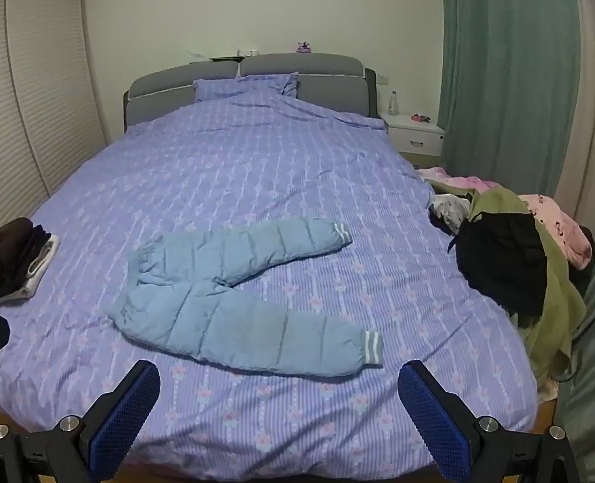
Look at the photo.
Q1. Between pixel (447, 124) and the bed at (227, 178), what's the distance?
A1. 1.765 m.

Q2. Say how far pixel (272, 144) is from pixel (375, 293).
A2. 0.861 m.

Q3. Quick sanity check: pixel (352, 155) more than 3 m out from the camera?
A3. No.

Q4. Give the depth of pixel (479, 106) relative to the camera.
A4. 1.510 m.

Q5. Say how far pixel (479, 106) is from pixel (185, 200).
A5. 1.872 m.

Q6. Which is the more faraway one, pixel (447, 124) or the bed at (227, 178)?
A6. Pixel (447, 124).

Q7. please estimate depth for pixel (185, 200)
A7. 0.848 m.

